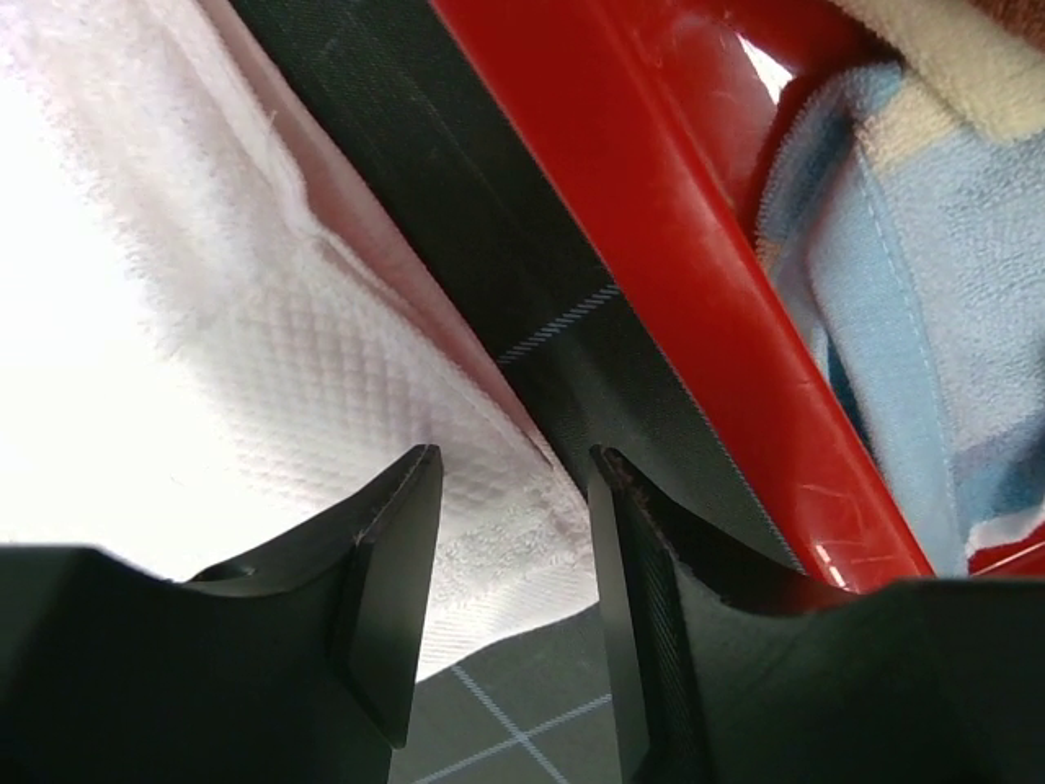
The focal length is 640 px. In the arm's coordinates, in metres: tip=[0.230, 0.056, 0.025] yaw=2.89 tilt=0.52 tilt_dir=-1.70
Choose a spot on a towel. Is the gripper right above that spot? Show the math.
Towel: at (985, 72)
Going straight down, the gripper lands at: (515, 453)
Offset right in the picture ≈ 0.074 m
Offset up in the picture ≈ 0.081 m
Picture right, in the arm's axes = (cos(yaw), sin(yaw)) = (cos(2.89), sin(2.89)) = (-0.969, 0.249)
Picture up, in the arm's axes = (-sin(yaw), cos(yaw)) = (-0.249, -0.969)
Move = offset right · picture right + offset up · picture up = 0.074 · (-0.969, 0.249) + 0.081 · (-0.249, -0.969) = (-0.092, -0.060) m
New position = tip + move = (0.230, 0.056) + (-0.092, -0.060) = (0.138, -0.004) m
Length of the move = √((-0.092)² + (-0.060)²) = 0.110 m
Lined up (within 0.02 m)? 0.110 ≥ 0.02, so no
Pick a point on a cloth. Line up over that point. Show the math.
Cloth: at (216, 371)
Going straight down, the gripper lands at: (515, 453)
Offset right in the picture ≈ -0.069 m
Offset up in the picture ≈ 0.022 m
Picture right, in the arm's axes = (cos(yaw), sin(yaw)) = (cos(2.89), sin(2.89)) = (-0.969, 0.249)
Picture up, in the arm's axes = (-sin(yaw), cos(yaw)) = (-0.249, -0.969)
Move = offset right · picture right + offset up · picture up = -0.069 · (-0.969, 0.249) + 0.022 · (-0.249, -0.969) = (0.061, -0.038) m
New position = tip + move = (0.230, 0.056) + (0.061, -0.038) = (0.291, 0.018) m
Length of the move = √(0.061² + (-0.038)²) = 0.072 m
Already lined up (within 0.02 m)? 0.072 ≥ 0.02, so no
